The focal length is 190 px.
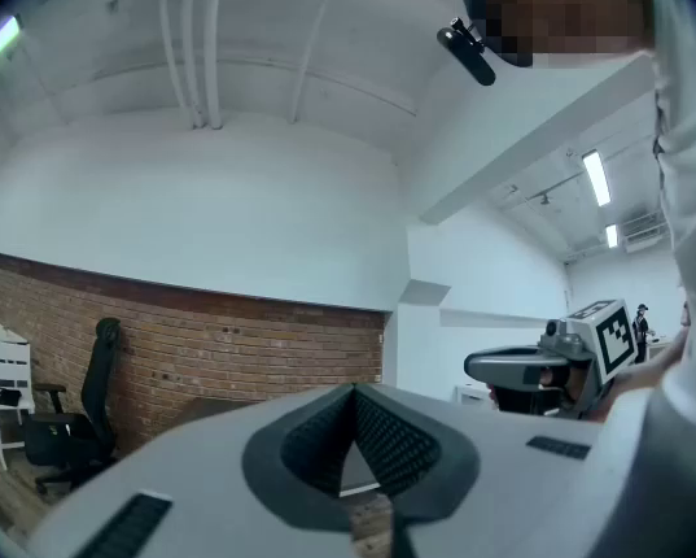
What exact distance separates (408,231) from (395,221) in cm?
20.4

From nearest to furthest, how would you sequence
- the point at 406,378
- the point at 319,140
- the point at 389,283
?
the point at 406,378 < the point at 389,283 < the point at 319,140

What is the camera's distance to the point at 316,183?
1.467 m

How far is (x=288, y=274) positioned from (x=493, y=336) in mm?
2387

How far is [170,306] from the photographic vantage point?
39.74 inches

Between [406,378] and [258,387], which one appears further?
[406,378]

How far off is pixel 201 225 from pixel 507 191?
11.398 feet

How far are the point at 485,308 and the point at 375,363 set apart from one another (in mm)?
1353

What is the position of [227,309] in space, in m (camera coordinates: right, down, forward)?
(-0.789, 0.195, 1.150)

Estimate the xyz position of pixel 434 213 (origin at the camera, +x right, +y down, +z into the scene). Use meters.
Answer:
(0.670, -0.511, 1.398)

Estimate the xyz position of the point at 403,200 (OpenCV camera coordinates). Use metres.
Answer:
(0.511, -0.726, 1.694)

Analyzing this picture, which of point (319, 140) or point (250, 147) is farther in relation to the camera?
point (319, 140)

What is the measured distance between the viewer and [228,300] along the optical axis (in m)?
1.165

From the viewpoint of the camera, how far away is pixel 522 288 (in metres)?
2.257

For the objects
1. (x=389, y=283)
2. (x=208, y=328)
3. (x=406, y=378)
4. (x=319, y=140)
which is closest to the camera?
(x=208, y=328)

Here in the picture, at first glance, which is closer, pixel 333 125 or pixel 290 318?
pixel 290 318

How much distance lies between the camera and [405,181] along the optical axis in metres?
1.702

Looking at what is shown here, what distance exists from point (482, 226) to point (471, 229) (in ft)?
1.066

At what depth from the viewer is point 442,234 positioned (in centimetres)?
152.2

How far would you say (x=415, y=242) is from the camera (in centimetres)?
138.2

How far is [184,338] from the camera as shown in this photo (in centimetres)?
100.2

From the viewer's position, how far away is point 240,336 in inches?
44.81

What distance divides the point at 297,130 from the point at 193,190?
1.080 metres
